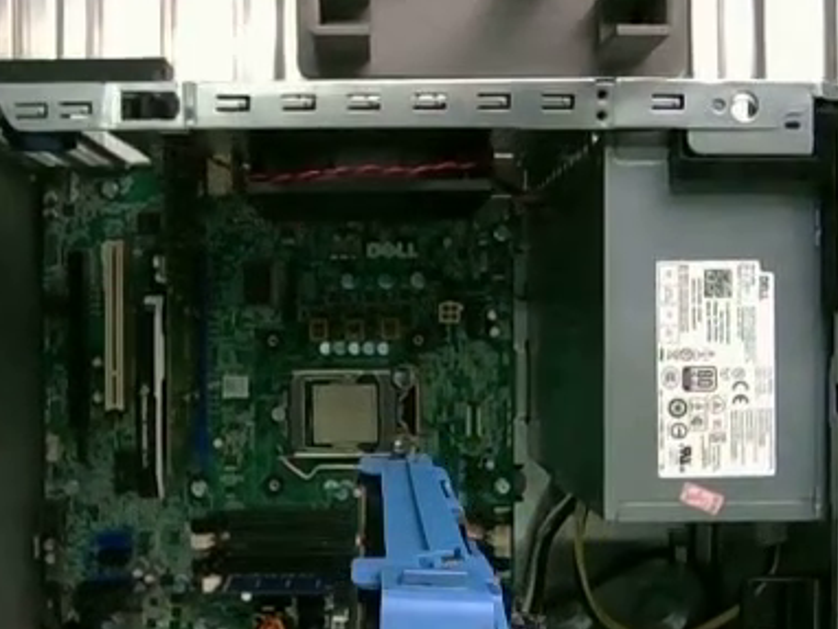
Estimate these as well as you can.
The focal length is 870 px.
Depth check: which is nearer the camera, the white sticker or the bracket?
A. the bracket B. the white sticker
A

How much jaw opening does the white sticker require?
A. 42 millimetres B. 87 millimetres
A

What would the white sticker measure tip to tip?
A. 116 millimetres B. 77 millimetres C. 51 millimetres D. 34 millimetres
B

